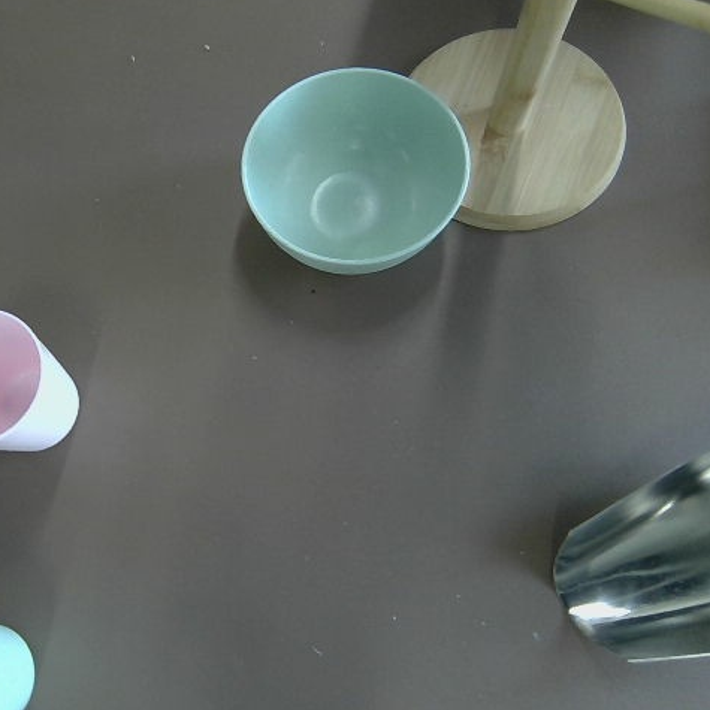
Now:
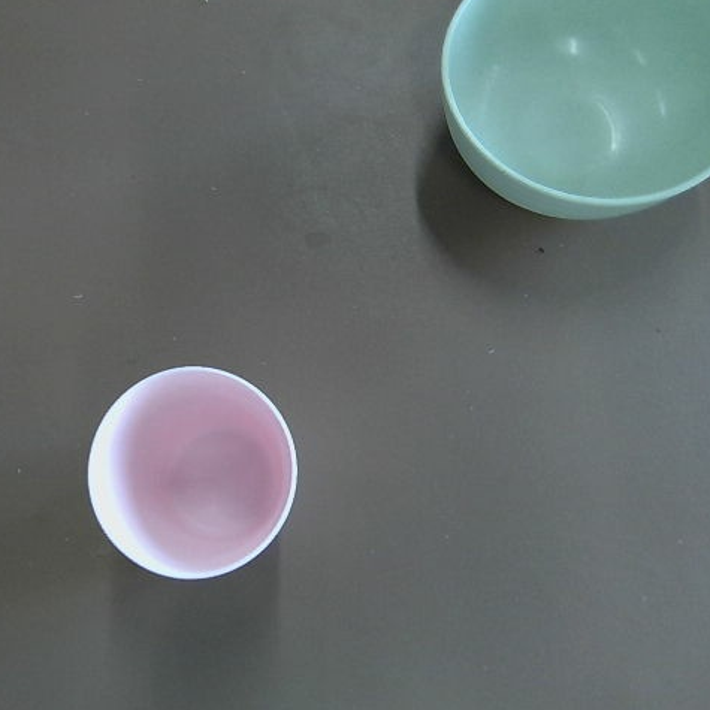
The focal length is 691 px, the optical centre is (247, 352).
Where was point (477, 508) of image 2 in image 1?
[208, 467]
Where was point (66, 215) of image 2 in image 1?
out of view
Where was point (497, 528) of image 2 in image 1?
[217, 484]
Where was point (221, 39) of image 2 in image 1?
[136, 91]
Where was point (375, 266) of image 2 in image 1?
[192, 279]
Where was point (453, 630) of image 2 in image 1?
[164, 548]
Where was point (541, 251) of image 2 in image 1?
[313, 293]
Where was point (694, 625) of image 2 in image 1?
[333, 584]
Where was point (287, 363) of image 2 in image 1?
[109, 336]
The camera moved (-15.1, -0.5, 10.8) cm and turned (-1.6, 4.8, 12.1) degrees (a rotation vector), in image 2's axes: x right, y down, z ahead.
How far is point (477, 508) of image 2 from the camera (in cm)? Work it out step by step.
Match in image 1: (208, 467)
Lens distortion: small
Corrected for the turn = (208, 467) rotated by (1.6, -4.8, -12.1) degrees = (173, 460)
Shift in x = 173 - 477 = -304 px
Pixels from centre = 173 - 247 = -74 px
Depth = (focal length · move right - pixels from centre · move ahead) / shift = (691 · (-15.1) - (-74) · 10.8) / (-304) = (-10434.1 - (-799.2)) / (-304) = -9634.9 / (-304) = 31.7 cm
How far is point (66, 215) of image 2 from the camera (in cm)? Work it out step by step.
Match in image 1: out of view, so can't triangulate
Estimated depth ≈ 37.4 cm
